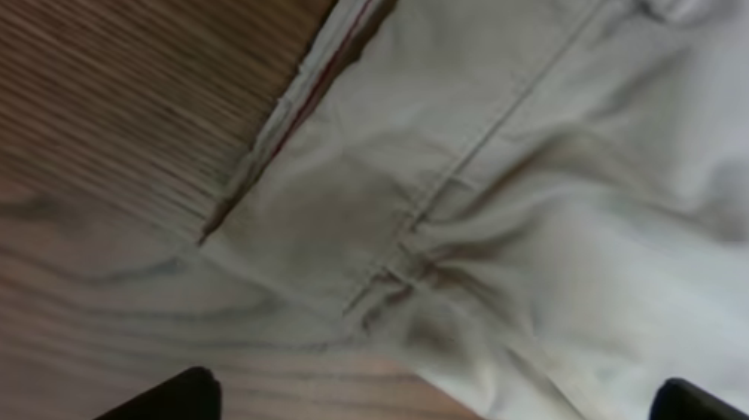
left or right of the gripper, the white garment at column 581, row 195? Answer: right
how far till the fingertips are even with the white garment at column 581, row 195
Report lengths in cm. Just the number. Answer: 6.1
